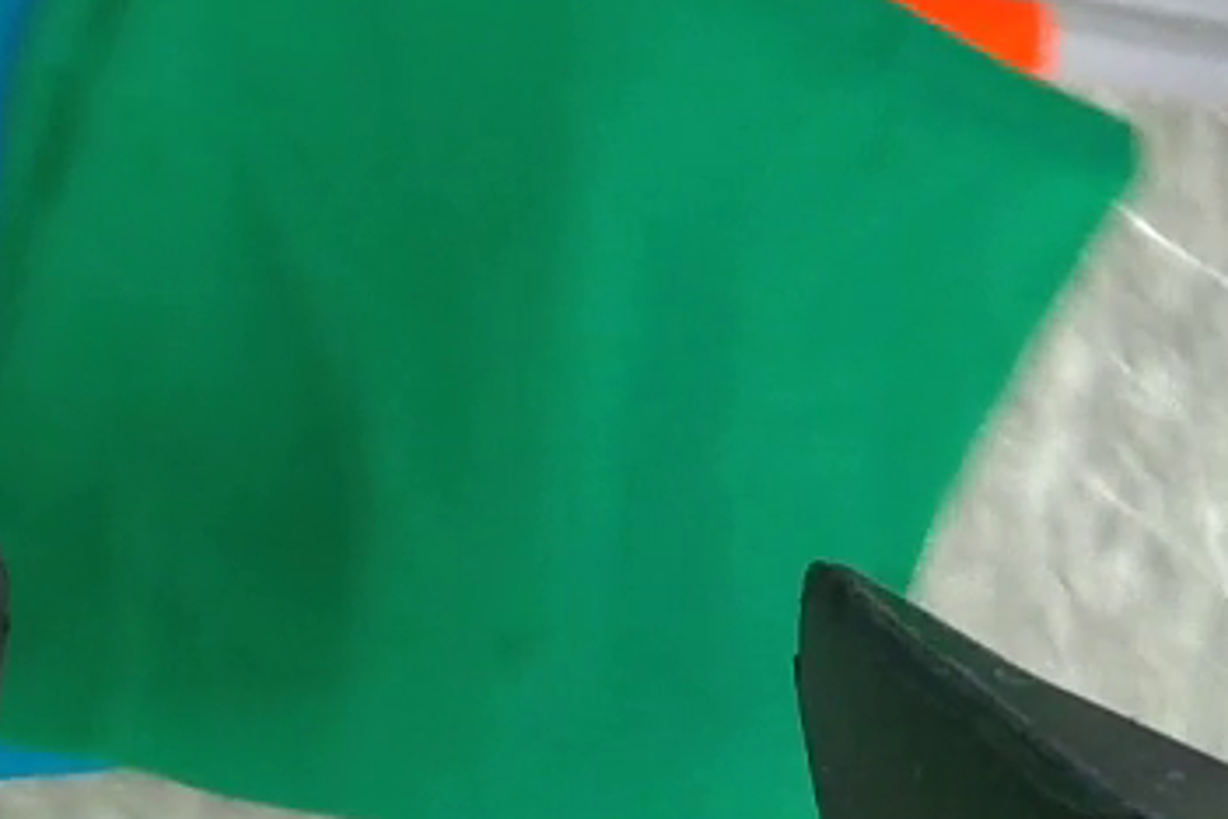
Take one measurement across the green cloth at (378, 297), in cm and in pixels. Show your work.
Actual size ≈ 21.8 cm
Endpoints: (13, 141), (926, 532)
Size in the image = √((926 - 13)² + (532 - 141)²) = 993 px
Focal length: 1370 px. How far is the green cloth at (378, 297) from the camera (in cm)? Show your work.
Distance from the camera = focal length · actual size / size in the image = 1370 · 21.8 / 993 = 30.1 cm
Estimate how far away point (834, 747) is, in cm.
13.2
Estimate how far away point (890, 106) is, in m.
0.29
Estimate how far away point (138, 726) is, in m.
0.27
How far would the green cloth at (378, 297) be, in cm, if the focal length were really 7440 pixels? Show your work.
Distance from the camera = focal length · actual size / size in the image = 7440 · 21.8 / 993 = 163.3 cm
